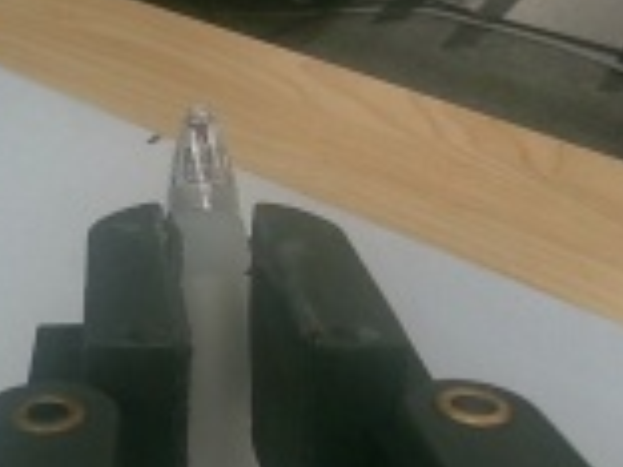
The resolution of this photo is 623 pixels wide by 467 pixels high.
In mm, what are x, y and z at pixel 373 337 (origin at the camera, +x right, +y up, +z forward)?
(5, -9, 80)

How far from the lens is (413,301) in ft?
0.979

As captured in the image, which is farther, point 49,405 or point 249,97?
point 249,97

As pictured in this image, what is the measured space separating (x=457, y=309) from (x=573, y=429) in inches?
2.07

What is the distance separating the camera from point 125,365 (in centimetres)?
7.7

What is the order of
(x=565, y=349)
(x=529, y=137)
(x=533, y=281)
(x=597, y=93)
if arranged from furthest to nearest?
1. (x=597, y=93)
2. (x=529, y=137)
3. (x=533, y=281)
4. (x=565, y=349)

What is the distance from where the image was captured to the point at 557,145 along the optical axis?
1.283ft

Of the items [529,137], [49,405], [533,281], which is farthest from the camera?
[529,137]

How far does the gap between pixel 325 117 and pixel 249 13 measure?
3.995 feet

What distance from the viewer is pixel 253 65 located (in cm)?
42.7

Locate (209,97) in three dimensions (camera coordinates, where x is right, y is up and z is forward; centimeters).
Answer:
(-4.8, 6.3, 41.0)

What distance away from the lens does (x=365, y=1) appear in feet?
5.583

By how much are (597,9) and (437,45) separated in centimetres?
30.8

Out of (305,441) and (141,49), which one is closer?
(305,441)

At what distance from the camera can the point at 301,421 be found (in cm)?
8.0

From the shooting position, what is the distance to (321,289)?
8.8cm

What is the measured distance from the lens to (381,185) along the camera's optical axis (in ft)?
1.215

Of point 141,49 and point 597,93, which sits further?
point 597,93

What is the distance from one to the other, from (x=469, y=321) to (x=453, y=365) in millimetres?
19

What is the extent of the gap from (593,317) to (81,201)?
0.185 m

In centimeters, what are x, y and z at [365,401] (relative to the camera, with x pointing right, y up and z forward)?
(0.5, -1.5, 7.9)

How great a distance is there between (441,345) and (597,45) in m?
1.439

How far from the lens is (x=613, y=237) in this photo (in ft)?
1.163
